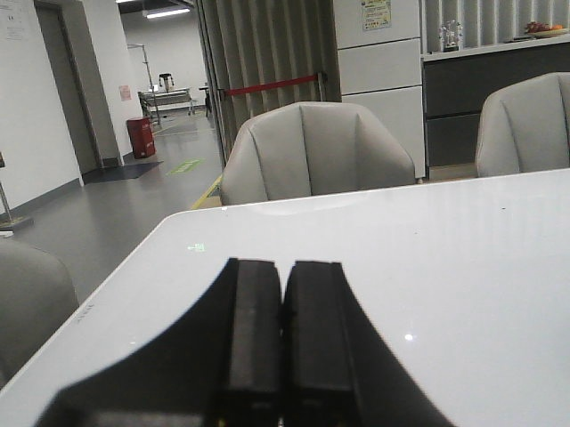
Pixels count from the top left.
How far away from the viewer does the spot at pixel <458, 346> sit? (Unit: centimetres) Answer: 40.7 cm
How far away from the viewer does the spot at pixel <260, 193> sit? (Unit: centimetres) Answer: 115.3 cm
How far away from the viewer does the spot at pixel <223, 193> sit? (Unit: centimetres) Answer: 109.1 cm
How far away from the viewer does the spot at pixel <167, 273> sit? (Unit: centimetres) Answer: 65.9 cm
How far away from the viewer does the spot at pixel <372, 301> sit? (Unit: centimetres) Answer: 50.1 cm
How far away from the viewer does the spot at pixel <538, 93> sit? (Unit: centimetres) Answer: 105.8 cm
